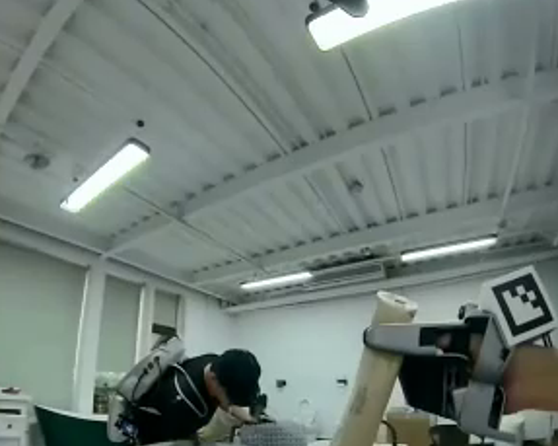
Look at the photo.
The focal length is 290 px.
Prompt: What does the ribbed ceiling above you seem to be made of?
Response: Corrugated metal

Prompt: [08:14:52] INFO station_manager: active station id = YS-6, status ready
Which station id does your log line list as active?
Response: The active station id is YS-6.

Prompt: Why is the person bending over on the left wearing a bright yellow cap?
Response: The person's cap is actually black, not yellow.

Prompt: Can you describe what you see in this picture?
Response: I see a room with a white ribbed ceiling and long bright lights, a person in dark clothes leaning forward at the lower left, and a gripper holding a pale cylinder at the lower right near a black-and-white square marker.

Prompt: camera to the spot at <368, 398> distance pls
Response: 0.27 m

